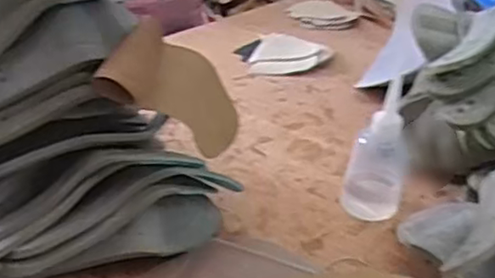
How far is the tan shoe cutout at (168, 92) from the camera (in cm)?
62.1
